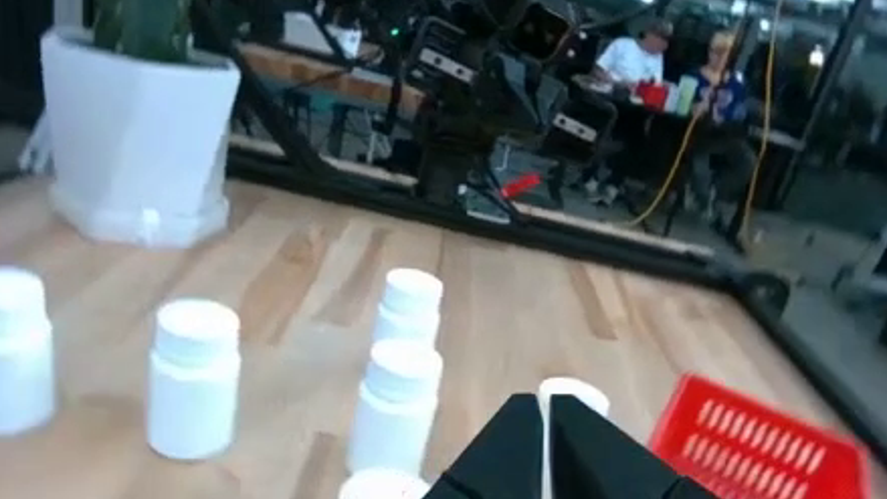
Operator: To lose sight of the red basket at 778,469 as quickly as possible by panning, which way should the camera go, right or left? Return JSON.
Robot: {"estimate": "left"}
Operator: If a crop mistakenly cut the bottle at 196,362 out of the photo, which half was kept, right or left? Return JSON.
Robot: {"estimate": "right"}
